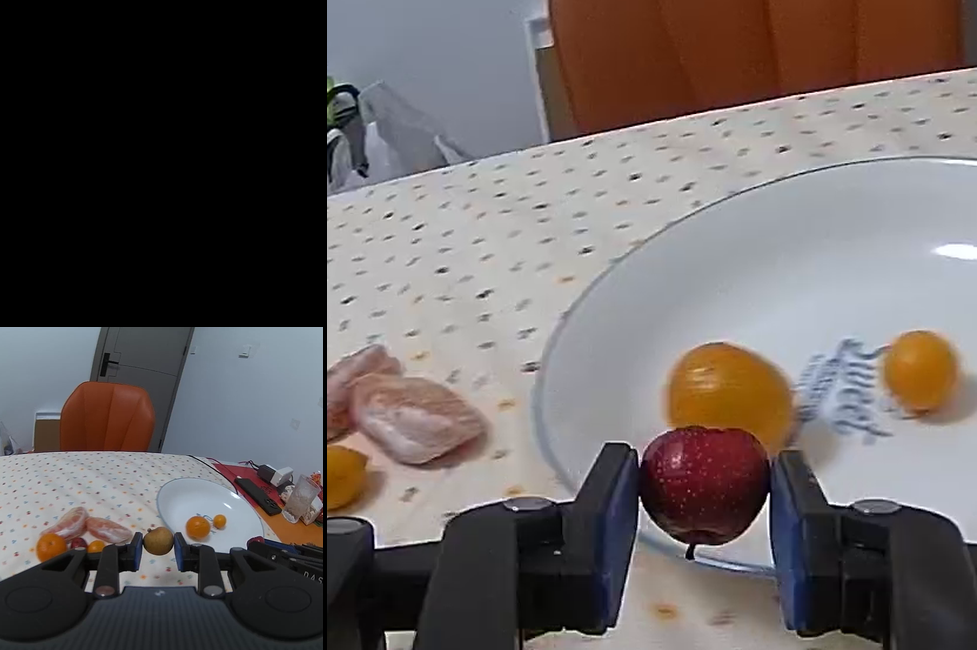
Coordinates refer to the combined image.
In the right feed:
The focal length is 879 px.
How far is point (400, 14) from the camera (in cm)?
197.8
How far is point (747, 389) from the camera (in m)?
0.255
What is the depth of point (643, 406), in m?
0.298
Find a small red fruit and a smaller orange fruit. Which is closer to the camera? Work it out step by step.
Small red fruit: pixel (704, 479), depth ≈ 12.4 cm
Smaller orange fruit: pixel (922, 370), depth ≈ 26.2 cm
Depths: 12.4 < 26.2
Answer: small red fruit
